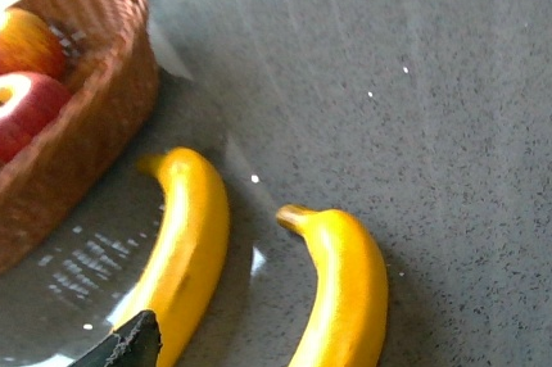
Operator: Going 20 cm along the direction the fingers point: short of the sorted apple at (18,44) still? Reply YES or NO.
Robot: YES
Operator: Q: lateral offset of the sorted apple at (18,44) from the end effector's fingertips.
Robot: Roughly 10.4 in to the left for the sorted apple at (18,44).
